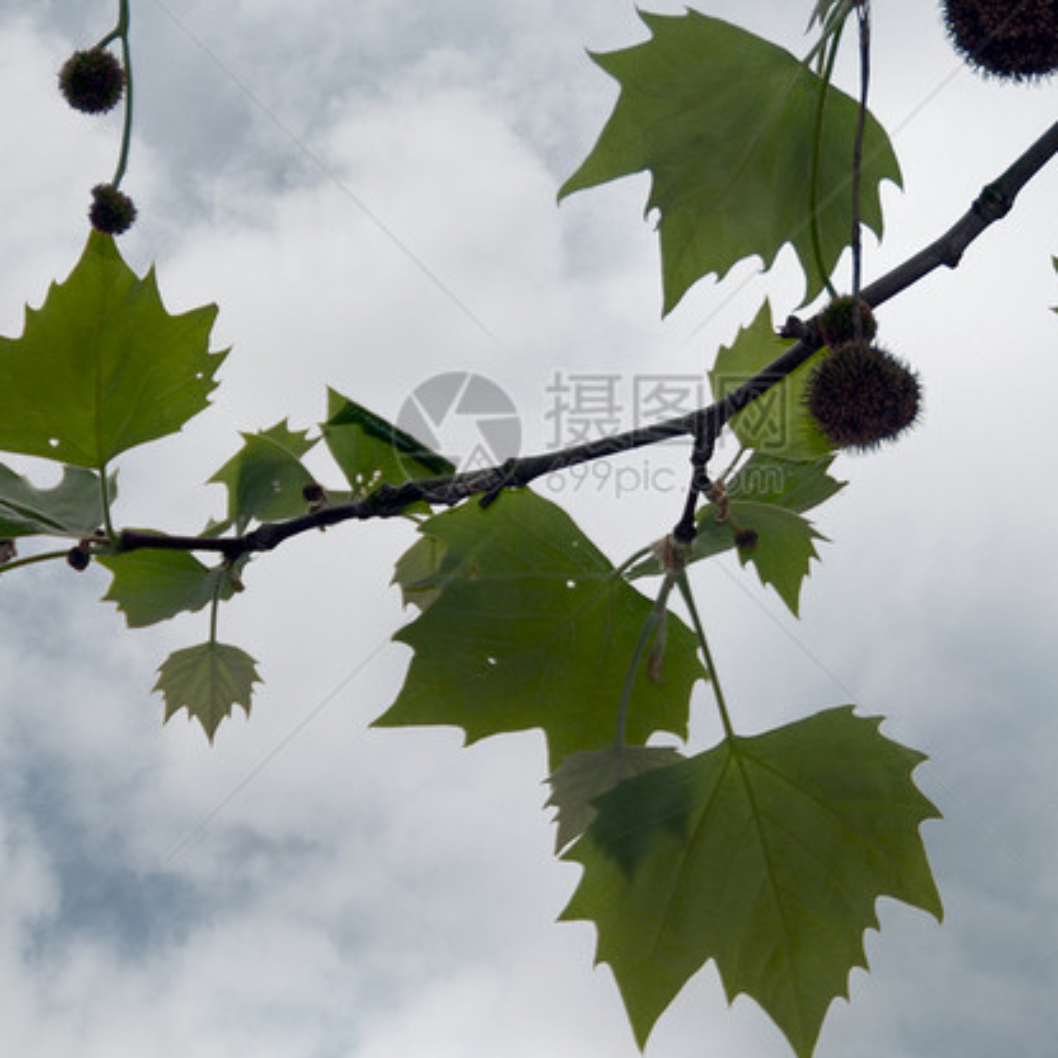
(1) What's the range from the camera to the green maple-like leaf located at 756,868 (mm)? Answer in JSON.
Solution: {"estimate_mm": 354}
